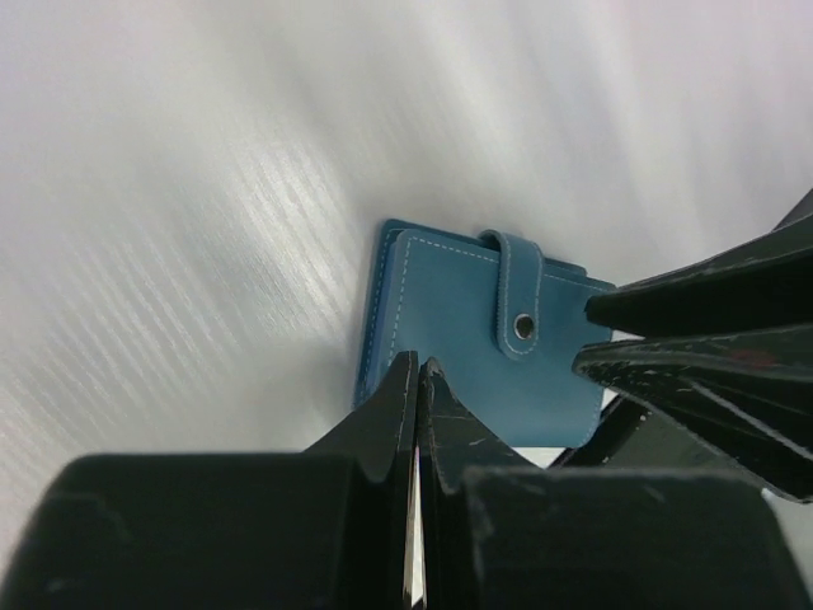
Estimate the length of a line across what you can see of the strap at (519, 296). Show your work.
Real span ~ 4.6 cm
Opposite edges: (510, 236), (528, 356)
Span in pixels = sqrt((528 - 510)**2 + (356 - 236)**2) = 121 px
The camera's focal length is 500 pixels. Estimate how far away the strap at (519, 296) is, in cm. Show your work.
Depth = focal length * real span / span in pixels = 500 * 4.6 / 121 = 19.0 cm
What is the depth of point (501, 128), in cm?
20.0
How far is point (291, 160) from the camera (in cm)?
15.8
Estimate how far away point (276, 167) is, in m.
0.156
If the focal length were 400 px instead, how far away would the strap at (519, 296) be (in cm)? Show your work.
Depth = focal length * real span / span in pixels = 400 * 4.6 / 121 = 15.2 cm
